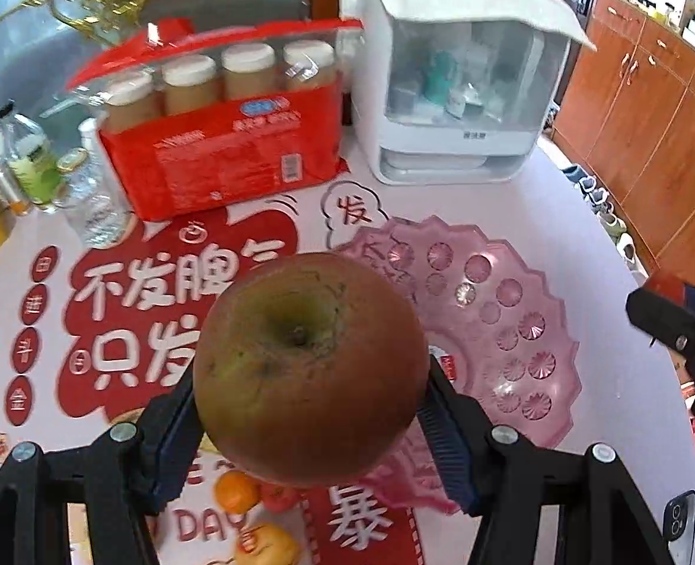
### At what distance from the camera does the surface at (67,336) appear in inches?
The picture puts the surface at (67,336) at a depth of 13.2 inches.

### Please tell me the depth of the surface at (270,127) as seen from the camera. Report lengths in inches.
Seen from the camera, the surface at (270,127) lies at a depth of 14.7 inches.

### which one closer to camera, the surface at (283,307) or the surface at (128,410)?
Of the surface at (283,307) and the surface at (128,410), nearest the camera position is the surface at (283,307).

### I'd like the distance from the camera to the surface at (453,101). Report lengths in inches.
Measured from the camera, the surface at (453,101) is 15.4 inches away.

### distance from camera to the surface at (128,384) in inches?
The camera sees the surface at (128,384) at a depth of 12.5 inches.

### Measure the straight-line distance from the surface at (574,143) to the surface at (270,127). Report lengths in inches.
From the surface at (574,143) to the surface at (270,127) it is 81.7 inches.

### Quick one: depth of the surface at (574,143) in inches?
The z-distance from the camera to the surface at (574,143) is 68.3 inches.

